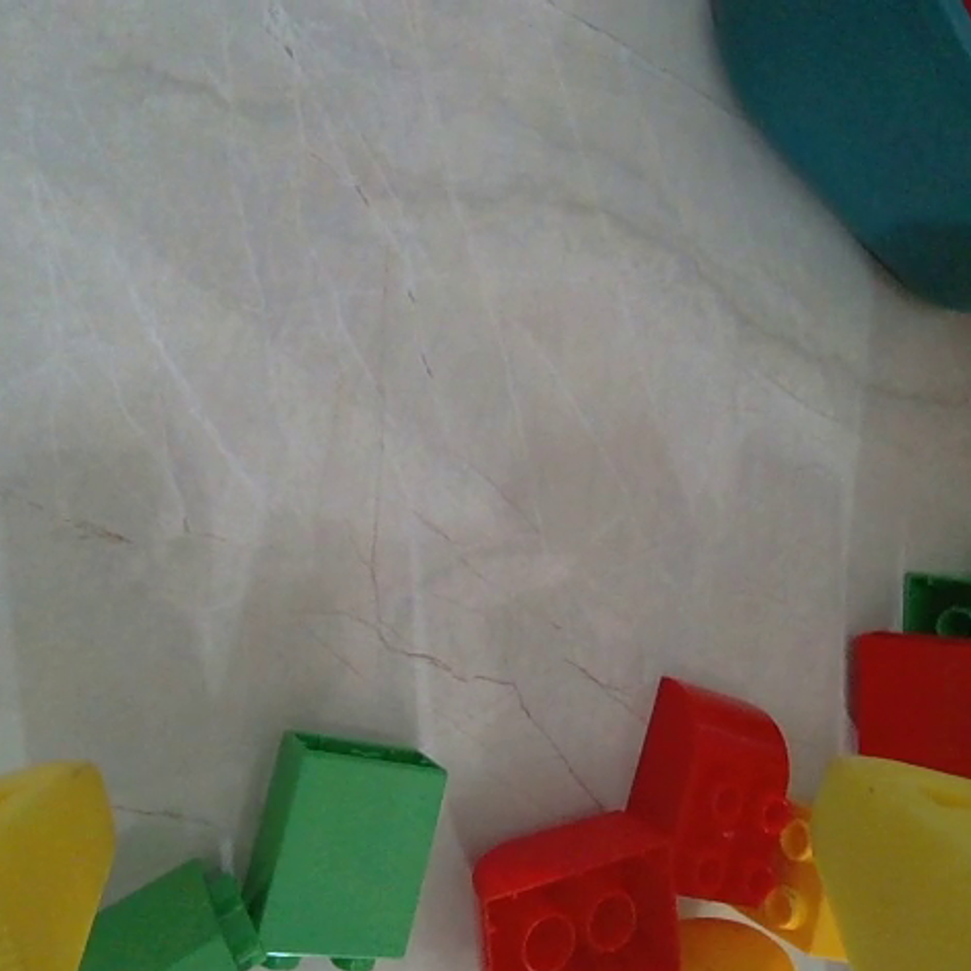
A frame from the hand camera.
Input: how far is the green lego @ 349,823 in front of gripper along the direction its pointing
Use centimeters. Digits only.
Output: 4.5
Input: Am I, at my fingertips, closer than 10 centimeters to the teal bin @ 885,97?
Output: no
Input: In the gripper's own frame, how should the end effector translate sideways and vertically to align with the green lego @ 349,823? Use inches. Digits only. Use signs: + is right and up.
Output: (-0.8, -2.1)
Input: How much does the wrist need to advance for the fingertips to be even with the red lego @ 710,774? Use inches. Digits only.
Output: 2.9
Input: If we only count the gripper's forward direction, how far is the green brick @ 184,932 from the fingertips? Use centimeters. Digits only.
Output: 2.2
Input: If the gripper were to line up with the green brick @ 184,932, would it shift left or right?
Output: left
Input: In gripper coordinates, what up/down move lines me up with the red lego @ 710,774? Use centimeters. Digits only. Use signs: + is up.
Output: -6.9
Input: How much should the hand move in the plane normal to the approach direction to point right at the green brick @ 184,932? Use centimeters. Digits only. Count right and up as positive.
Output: (-4.6, -5.3)
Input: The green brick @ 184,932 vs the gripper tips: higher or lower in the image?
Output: lower
